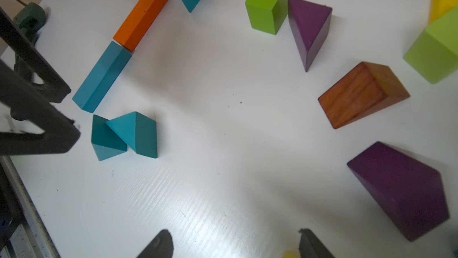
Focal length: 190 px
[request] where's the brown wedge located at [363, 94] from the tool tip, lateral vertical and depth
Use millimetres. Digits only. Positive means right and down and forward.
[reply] 92, -50, 71
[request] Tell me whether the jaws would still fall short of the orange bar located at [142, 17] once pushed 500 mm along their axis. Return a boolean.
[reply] False
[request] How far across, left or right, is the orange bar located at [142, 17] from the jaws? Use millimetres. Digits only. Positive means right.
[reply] -123
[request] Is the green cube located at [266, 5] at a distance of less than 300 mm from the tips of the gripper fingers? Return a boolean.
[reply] True
